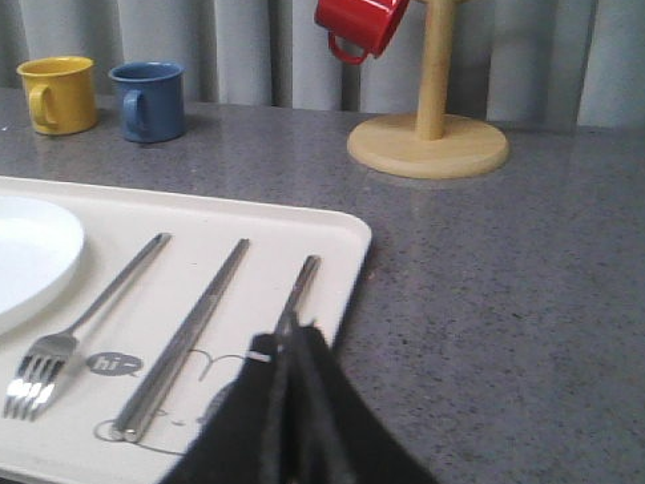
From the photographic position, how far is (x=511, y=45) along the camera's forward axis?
667mm

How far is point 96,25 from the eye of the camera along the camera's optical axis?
78.8cm

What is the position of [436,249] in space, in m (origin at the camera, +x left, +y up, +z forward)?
(-0.079, -0.005, 0.465)

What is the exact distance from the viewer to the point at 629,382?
1.147ft

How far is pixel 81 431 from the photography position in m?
0.310

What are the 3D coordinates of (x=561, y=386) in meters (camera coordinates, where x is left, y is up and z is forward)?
(-0.119, -0.072, 0.346)

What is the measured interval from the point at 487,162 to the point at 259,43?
0.305 metres

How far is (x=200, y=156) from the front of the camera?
61.5 cm

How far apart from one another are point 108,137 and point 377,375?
17.10 inches

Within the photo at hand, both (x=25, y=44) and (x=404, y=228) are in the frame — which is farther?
(x=25, y=44)

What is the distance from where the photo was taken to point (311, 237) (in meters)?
0.475

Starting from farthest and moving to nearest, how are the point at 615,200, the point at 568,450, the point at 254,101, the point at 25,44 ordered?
the point at 25,44, the point at 254,101, the point at 615,200, the point at 568,450

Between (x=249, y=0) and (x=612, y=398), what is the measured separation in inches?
21.64

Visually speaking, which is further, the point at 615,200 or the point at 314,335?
the point at 615,200

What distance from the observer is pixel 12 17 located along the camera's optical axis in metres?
0.812

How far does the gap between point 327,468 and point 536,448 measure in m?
0.261

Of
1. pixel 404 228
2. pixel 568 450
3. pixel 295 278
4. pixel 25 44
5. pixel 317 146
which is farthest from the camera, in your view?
pixel 25 44

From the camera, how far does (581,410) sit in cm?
33.1

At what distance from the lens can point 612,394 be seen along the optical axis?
34.1cm

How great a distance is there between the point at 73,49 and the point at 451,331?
62.8 centimetres

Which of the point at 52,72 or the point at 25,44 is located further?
the point at 25,44

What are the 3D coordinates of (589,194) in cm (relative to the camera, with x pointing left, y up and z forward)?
(-21.3, 3.9, 54.2)

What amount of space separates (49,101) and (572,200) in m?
0.500
